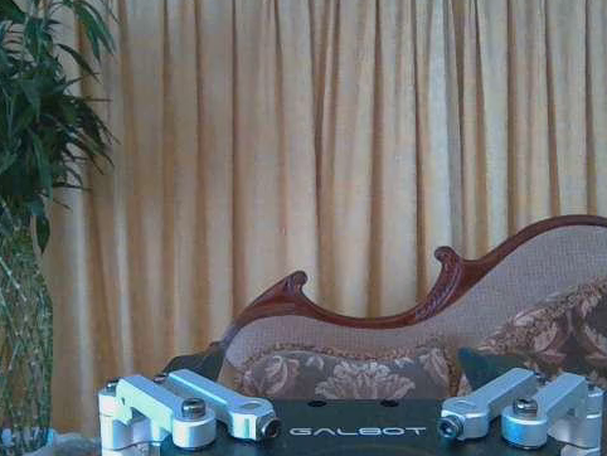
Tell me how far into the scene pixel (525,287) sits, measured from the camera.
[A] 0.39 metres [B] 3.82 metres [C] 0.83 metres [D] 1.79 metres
[D] 1.79 metres
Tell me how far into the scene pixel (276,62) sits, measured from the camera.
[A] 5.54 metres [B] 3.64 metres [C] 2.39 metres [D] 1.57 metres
[C] 2.39 metres
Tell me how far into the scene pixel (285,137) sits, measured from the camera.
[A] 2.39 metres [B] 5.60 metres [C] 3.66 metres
[A] 2.39 metres
